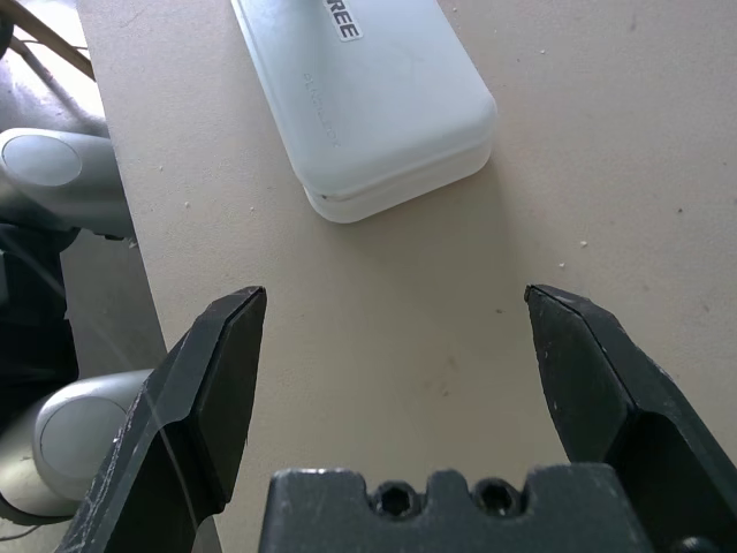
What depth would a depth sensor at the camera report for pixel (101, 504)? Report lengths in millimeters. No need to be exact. 63 millimeters
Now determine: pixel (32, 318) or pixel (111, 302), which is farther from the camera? Pixel (111, 302)
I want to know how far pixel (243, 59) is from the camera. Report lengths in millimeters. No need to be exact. 243 millimeters
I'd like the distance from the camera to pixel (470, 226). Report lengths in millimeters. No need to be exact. 198 millimeters
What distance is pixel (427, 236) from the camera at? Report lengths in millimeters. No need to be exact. 199 millimeters
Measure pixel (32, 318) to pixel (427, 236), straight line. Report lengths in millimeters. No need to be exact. 310 millimeters
